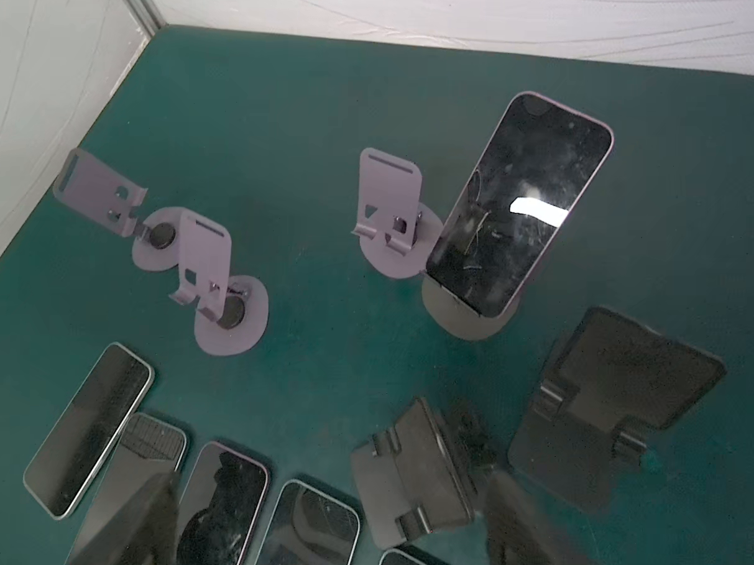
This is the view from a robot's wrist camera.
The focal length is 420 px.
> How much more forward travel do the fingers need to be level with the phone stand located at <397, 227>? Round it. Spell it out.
twenty-nine centimetres
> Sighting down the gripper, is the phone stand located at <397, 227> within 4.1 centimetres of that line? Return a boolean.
false
